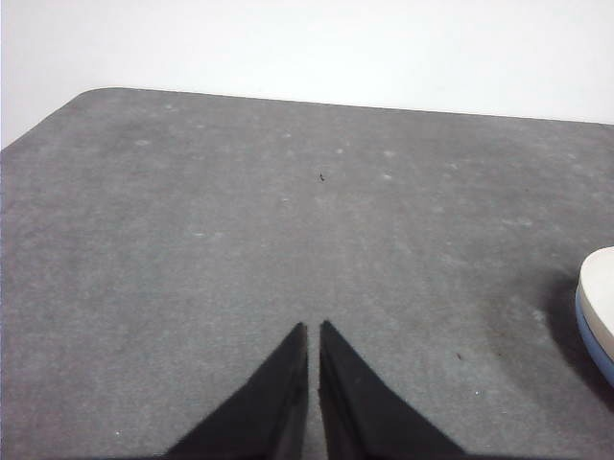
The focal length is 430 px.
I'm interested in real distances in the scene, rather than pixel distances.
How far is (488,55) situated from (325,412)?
729mm

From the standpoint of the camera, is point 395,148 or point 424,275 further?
point 395,148

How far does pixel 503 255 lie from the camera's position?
386 millimetres

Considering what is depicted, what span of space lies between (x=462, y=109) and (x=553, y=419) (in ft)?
1.973

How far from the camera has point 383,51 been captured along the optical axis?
0.684m

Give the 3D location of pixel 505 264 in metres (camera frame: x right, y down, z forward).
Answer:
(0.163, 0.029, 0.374)

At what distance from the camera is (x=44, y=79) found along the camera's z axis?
666 mm

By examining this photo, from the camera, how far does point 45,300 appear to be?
290 millimetres

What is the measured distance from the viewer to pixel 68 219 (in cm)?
37.1

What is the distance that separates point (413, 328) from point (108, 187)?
314 mm

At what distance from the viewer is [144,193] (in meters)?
0.420

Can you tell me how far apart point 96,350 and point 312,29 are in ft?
1.846

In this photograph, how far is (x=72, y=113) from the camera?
0.579m

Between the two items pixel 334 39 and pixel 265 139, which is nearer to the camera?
pixel 265 139

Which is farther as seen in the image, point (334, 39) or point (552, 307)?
point (334, 39)

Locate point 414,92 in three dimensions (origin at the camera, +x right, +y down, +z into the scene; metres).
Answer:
(0.167, -0.229, 0.724)

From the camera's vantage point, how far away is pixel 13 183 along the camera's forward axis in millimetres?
413
